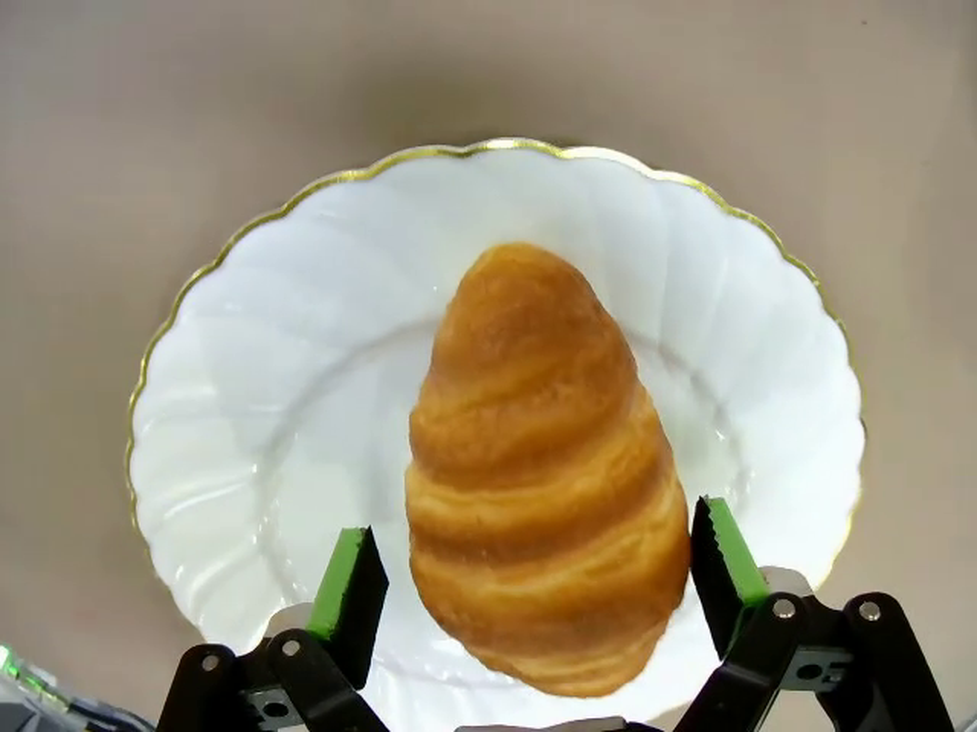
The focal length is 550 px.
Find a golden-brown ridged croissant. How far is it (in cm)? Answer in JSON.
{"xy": [547, 517], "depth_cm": 10.5}
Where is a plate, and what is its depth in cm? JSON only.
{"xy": [286, 362], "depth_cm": 12.5}
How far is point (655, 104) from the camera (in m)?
0.113
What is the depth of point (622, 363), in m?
0.107
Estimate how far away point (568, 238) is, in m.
0.113
